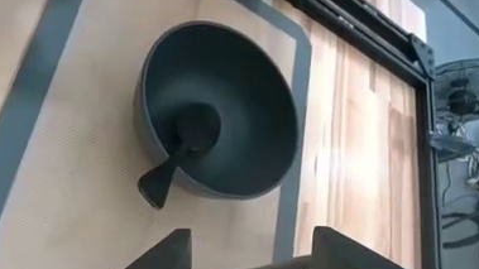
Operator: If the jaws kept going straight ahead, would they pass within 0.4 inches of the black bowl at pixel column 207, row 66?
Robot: No
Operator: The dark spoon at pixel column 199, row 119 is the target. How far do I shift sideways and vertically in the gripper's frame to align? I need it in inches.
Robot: 1.1 inches to the left; 1.1 inches down
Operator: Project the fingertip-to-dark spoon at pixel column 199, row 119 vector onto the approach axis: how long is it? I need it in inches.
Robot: 10.7 inches
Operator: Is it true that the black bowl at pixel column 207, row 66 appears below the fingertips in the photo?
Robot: No
